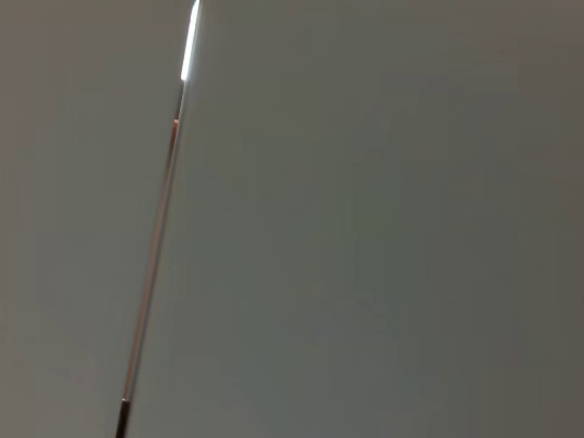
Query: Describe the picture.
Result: A thin, shiny line, like a metal strip or rod, runs at a slant down the left side of a dim, plain grey surface, with a bright glare near its top.
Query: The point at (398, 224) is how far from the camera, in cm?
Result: 48.3 centimeters.
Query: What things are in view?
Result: A plain grey surface and a thin, shiny strip or rod are in view.
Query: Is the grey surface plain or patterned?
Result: Plain, with no clear pattern
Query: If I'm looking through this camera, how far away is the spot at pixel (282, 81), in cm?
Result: 45.7 centimeters.
